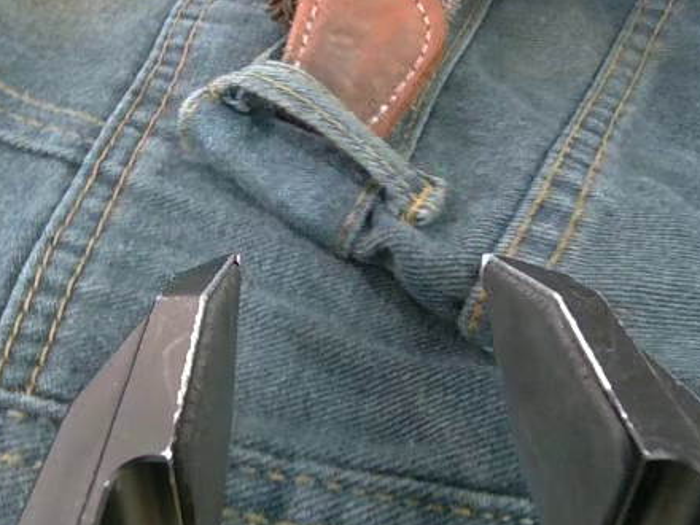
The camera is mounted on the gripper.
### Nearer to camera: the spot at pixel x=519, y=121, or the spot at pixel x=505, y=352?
spot at pixel x=505, y=352

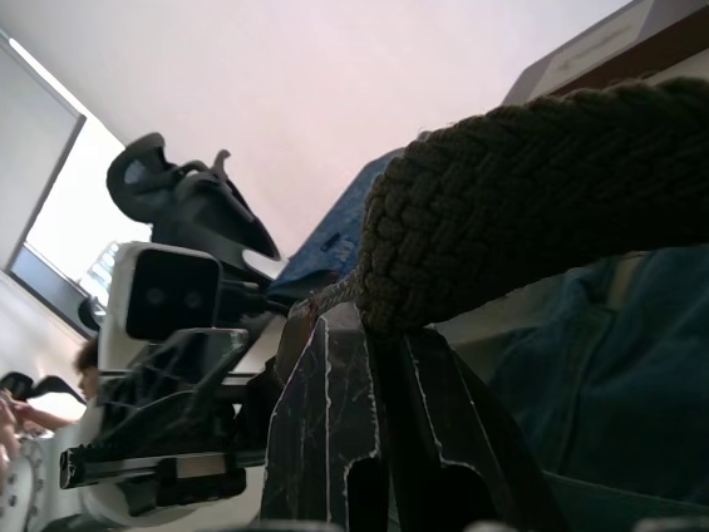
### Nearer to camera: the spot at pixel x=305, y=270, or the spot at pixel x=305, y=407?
spot at pixel x=305, y=407

